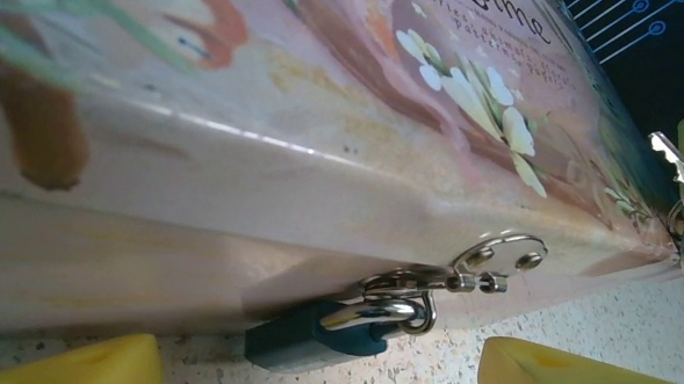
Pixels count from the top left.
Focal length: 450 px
Tell me whether the hasp at column 487, row 265 is left or right of the end effector.
=> right
How far laterally do the gripper fingers have to travel to be aligned with the tin at column 289, row 56 (centimetres)? Digits only. Count right as positive.
=> -0.3
For this image, determine the depth of the tin at column 289, row 56. Answer in centimetres. Digits only.
=> 5.0
